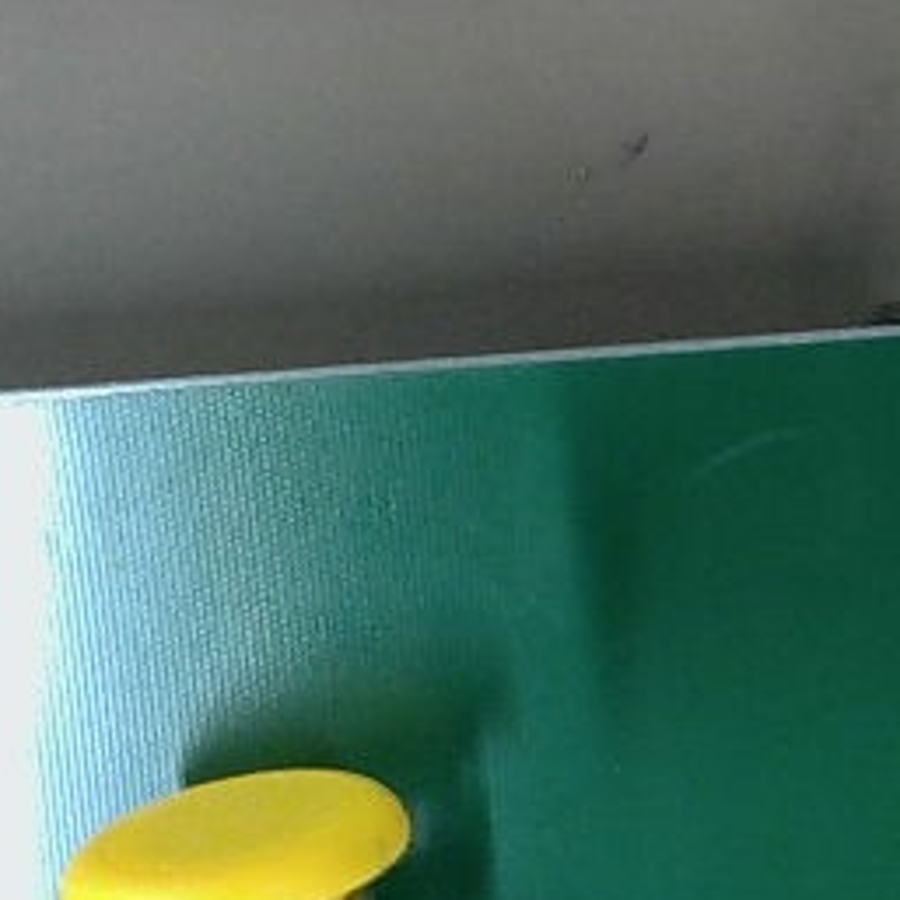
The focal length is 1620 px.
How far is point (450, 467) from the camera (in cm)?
20.1
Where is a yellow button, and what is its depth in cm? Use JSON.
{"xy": [257, 856], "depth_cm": 19.1}
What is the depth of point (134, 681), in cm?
20.4
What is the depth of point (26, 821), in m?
0.206
